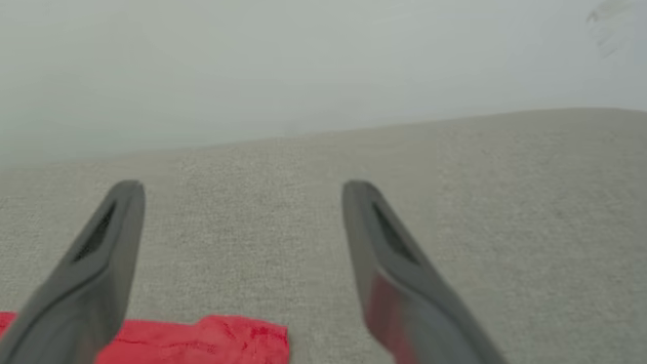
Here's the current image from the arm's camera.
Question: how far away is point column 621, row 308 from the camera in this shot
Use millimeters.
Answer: approx. 271 millimeters

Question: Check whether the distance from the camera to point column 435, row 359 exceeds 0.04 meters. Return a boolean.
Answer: true

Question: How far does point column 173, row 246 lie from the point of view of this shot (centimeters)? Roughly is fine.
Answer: approx. 31 centimeters

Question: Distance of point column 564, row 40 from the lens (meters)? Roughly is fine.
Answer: approx. 0.58 meters

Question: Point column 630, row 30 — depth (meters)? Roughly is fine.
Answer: approx. 0.58 meters

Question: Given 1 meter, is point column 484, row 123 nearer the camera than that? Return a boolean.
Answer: true

